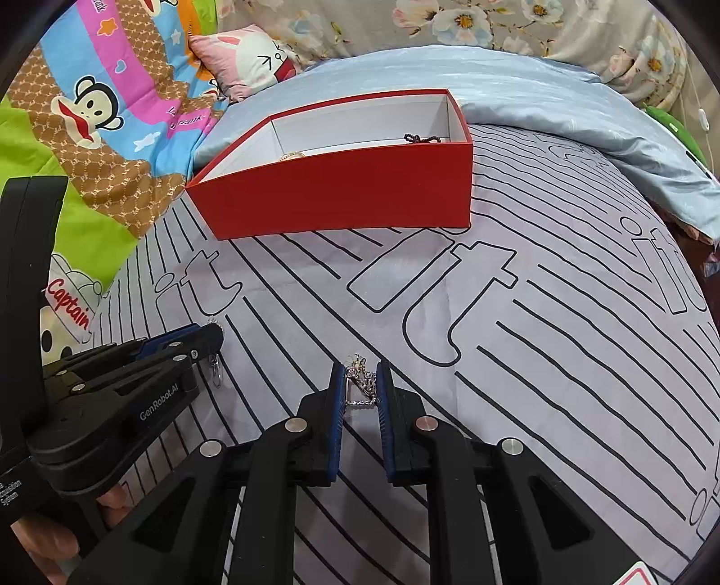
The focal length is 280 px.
real distance the spot at column 360, row 497 to the light blue quilt near column 562, row 104 (cm): 57.7
distance between the spot at column 351, row 199 and the spot at column 286, row 307 (cm): 8.5
the light blue quilt near column 562, row 104 range from camera (cm): 28.8
the spot at column 360, row 497 or the spot at column 351, row 199 farther away: spot at column 351, row 199
camera distance difference the spot at column 457, row 248 vs the spot at column 486, row 457 (cm): 10.9
depth reading for the spot at column 286, row 307 (cm): 17.4
the spot at column 134, row 312 depth (cm): 21.1
the spot at column 346, row 168 depth (cm): 16.2
